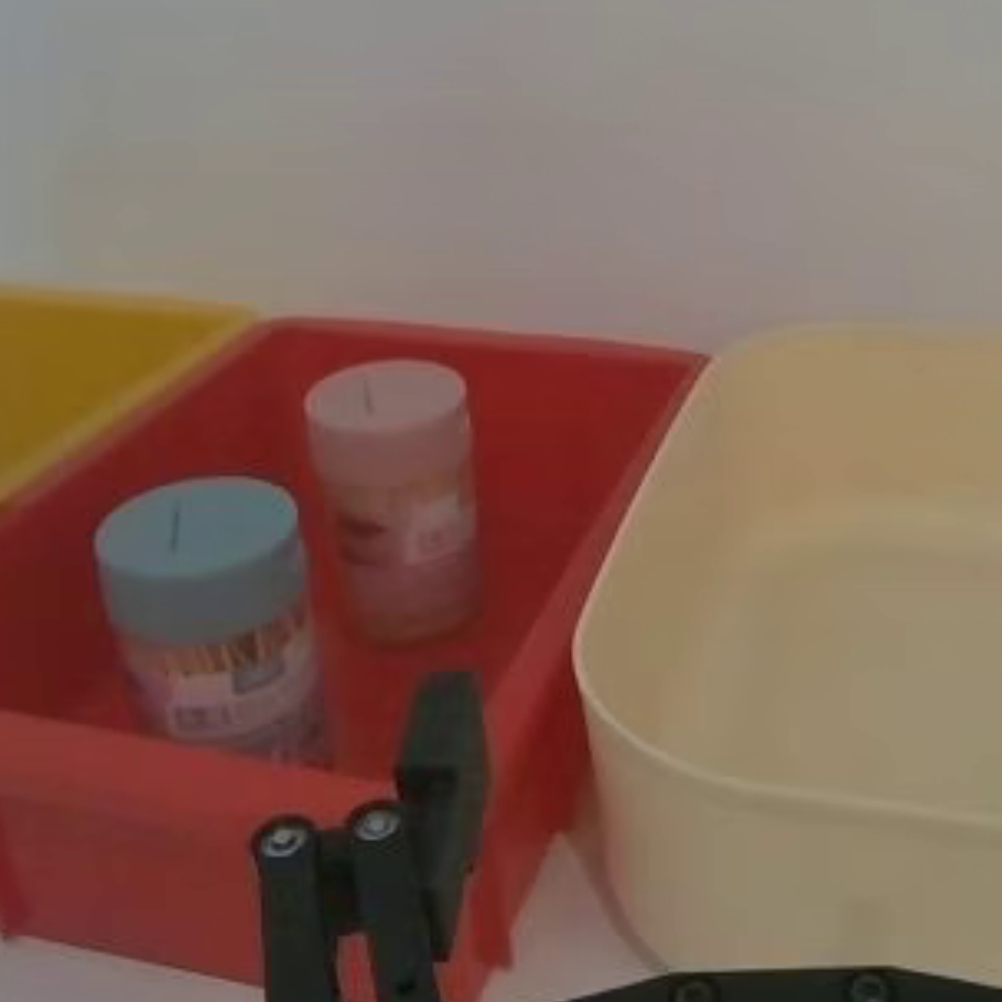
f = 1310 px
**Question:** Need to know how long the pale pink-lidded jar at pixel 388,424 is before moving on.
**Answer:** 0.08 m

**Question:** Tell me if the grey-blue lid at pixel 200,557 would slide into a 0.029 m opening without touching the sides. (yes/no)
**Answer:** No

